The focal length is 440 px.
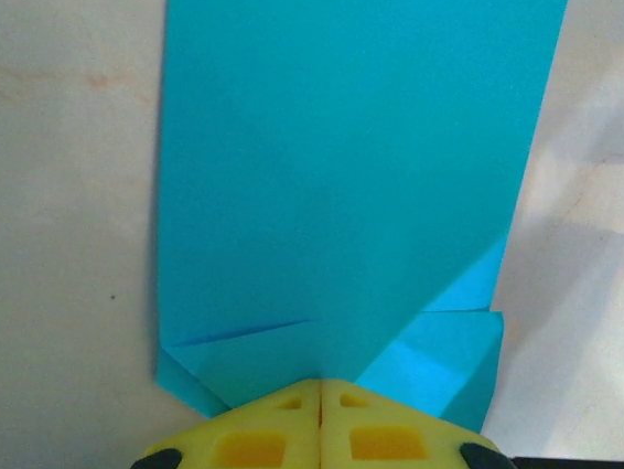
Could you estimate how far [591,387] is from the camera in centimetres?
25.2

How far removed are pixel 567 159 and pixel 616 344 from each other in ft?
0.595

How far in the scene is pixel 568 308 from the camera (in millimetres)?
188

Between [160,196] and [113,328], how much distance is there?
0.066 feet

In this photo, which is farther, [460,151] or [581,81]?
[581,81]

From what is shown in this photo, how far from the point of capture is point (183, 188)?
6.3cm

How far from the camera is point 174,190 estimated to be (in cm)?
6.3

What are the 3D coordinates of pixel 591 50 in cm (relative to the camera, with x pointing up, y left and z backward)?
(5.9, -9.0, -13.8)

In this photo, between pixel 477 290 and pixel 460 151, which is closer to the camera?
pixel 460 151

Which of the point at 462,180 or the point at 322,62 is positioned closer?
the point at 322,62

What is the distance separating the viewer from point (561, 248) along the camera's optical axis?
165 mm

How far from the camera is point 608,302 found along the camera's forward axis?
8.93 inches

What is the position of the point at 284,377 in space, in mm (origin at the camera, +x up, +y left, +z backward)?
(-28, 5, -86)

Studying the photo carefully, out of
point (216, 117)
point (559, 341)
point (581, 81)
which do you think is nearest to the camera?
point (216, 117)

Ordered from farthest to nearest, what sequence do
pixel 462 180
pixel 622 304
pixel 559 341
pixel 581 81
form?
pixel 622 304, pixel 559 341, pixel 581 81, pixel 462 180

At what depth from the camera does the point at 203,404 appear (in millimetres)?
75

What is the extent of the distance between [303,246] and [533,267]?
0.354 ft

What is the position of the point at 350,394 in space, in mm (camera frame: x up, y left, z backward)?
(-30, -7, -81)

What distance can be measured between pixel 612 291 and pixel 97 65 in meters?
0.259

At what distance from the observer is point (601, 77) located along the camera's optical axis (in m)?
0.148

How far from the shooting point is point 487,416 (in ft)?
0.528

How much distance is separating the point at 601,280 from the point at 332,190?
0.622 feet

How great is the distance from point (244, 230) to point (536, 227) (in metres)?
0.114
